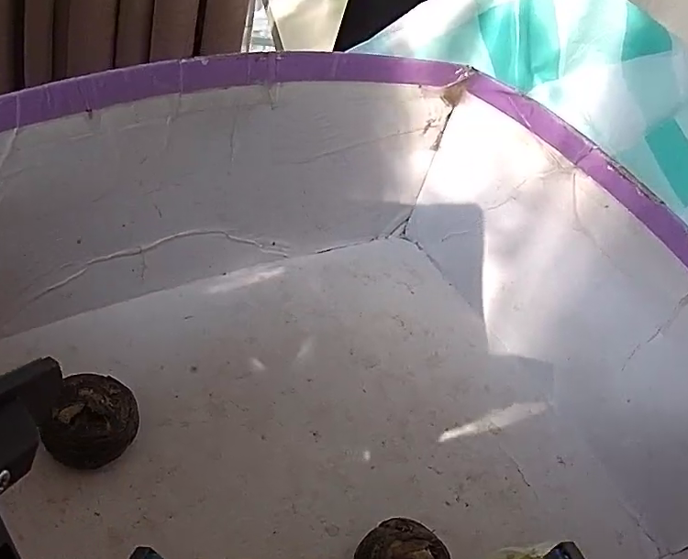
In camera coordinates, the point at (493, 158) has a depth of 284 millimetres.
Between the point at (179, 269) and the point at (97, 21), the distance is 546 millimetres.
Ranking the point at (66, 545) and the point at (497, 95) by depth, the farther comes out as the point at (497, 95).
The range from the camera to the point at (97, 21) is 635 millimetres.
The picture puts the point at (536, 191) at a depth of 270 millimetres.
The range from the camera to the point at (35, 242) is 224 millimetres.
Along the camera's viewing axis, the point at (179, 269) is 279 millimetres out.
